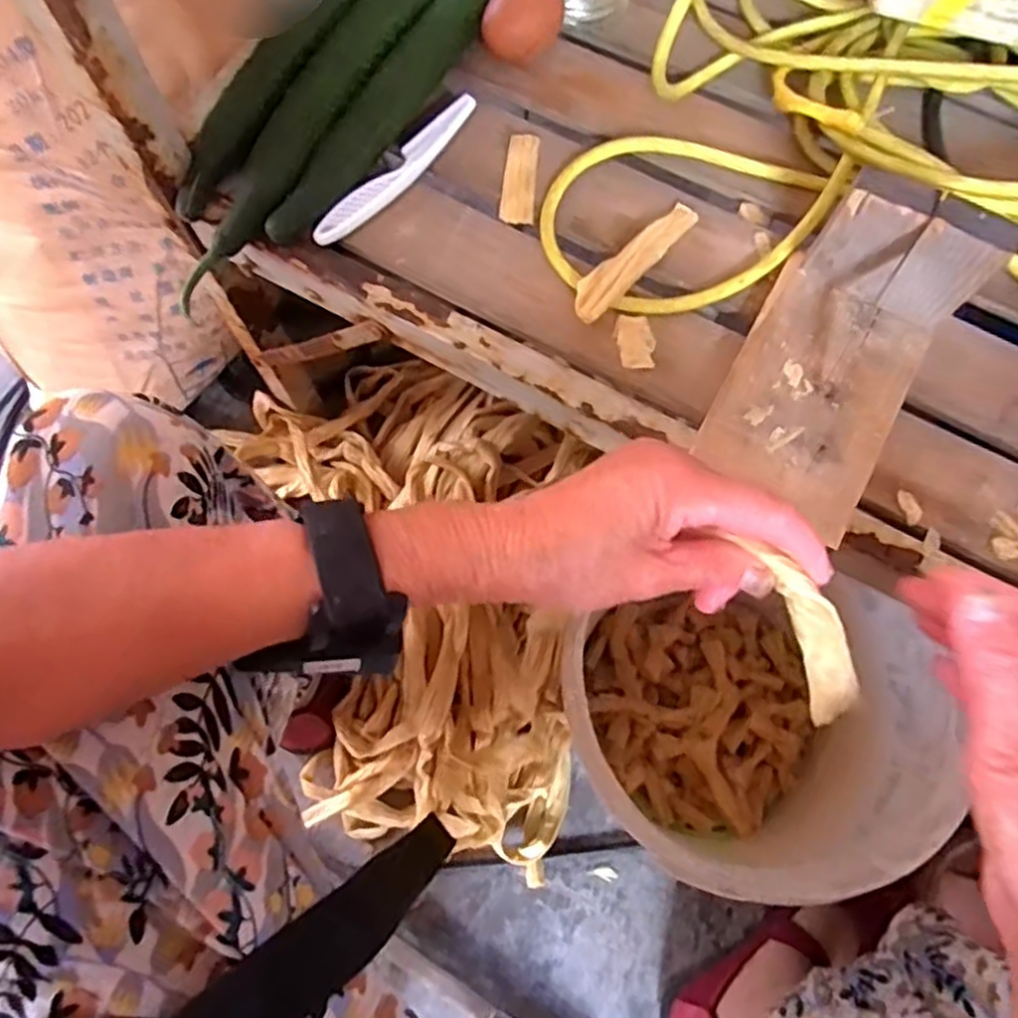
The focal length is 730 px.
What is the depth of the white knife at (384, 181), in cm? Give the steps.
Edges: (321, 246), (472, 96)
Physical span across the line of sight ≈ 12.9 cm
Span in pixels = sqrt((472 - 321)^2 + (246 - 96)^2) = 213 px
Depth = focal length * physical span / span in pixels = 730 * 12.9 / 213 = 44.2 cm
